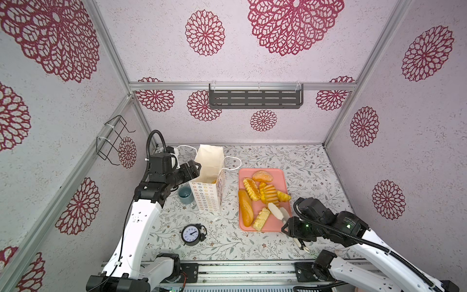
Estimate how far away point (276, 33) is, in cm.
78.5
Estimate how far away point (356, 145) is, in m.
1.00
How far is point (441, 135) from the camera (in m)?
0.59
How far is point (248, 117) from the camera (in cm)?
113.0
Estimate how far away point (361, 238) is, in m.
0.46
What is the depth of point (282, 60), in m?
0.87
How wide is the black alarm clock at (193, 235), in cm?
11.0
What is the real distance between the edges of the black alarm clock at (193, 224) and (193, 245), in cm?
9.3
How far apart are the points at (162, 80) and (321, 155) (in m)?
1.05
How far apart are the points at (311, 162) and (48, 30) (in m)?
1.28
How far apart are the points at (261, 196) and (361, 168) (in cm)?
55.0
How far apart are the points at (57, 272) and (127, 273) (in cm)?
41.9
